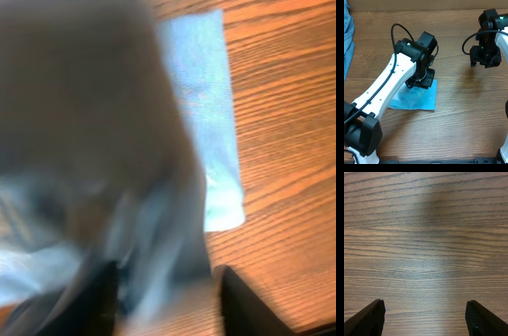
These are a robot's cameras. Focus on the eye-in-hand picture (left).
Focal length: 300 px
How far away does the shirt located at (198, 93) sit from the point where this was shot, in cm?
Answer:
20.5 centimeters
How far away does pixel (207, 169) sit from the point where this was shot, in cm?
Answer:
22.6 centimeters
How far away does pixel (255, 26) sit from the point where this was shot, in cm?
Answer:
19.2 centimeters
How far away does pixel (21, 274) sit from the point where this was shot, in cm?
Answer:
24.1 centimeters
